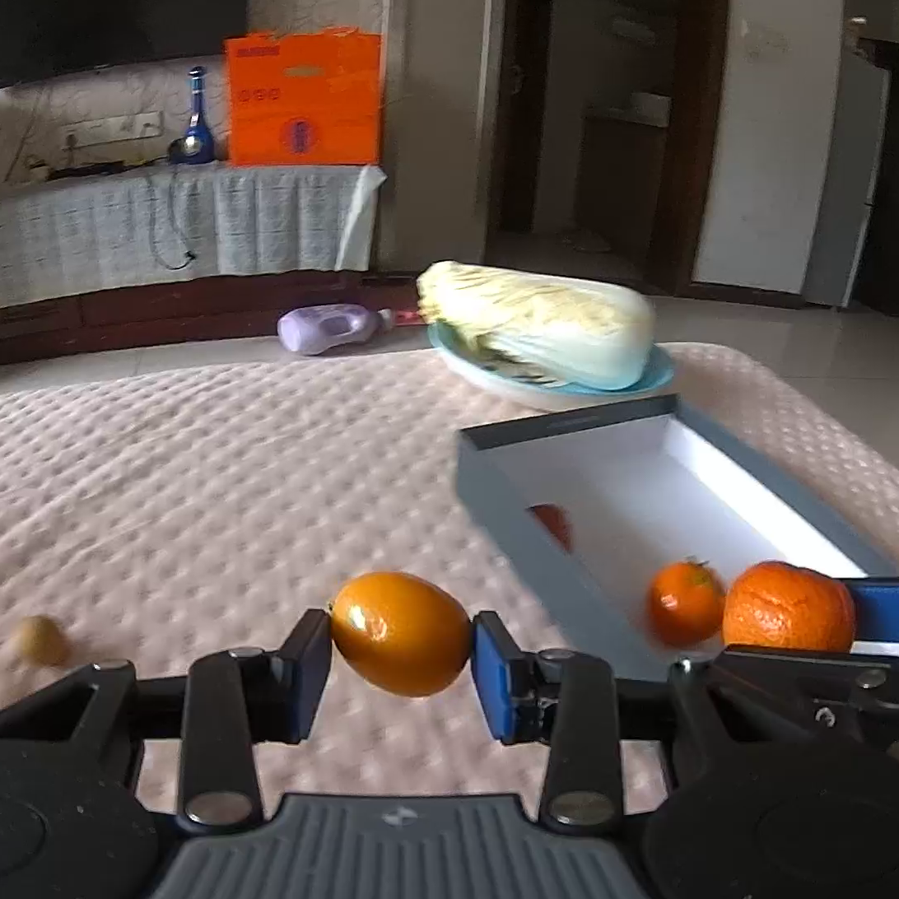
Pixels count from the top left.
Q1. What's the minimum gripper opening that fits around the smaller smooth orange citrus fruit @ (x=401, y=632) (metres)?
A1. Approximately 0.036 metres.

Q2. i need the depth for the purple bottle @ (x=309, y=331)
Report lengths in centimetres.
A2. It's roughly 160.5 centimetres from the lens.

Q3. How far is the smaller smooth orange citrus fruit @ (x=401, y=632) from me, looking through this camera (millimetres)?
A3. It's 142 millimetres away.

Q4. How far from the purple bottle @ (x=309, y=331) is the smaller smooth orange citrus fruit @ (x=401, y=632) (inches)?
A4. About 60.9 inches apart.

